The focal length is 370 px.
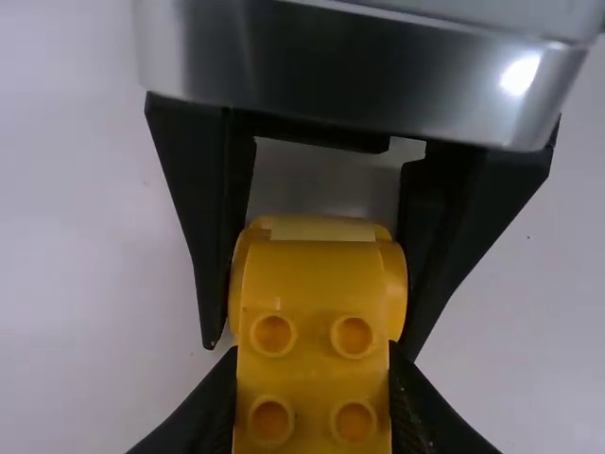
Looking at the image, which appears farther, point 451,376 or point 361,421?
point 451,376

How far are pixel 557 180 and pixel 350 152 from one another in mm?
96

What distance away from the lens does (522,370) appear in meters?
0.14

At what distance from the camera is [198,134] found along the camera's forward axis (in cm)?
8.8

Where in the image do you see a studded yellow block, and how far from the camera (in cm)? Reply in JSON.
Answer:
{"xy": [314, 312], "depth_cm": 7.8}

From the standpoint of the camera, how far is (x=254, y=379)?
0.07 meters

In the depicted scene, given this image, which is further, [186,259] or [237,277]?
[186,259]

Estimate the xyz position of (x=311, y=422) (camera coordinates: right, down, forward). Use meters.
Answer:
(0.000, 0.038, 0.072)

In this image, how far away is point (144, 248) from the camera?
146 mm

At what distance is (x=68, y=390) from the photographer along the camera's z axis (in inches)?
5.03

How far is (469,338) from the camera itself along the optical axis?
142mm

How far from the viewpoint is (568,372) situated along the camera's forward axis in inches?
5.49

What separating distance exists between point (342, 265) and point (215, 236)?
0.04 m

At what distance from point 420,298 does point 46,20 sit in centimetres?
21.8

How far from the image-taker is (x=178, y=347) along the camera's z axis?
13.5 centimetres

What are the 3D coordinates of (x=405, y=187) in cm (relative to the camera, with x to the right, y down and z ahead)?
(3.8, -1.7, 14.8)

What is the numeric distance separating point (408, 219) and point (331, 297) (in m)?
0.07
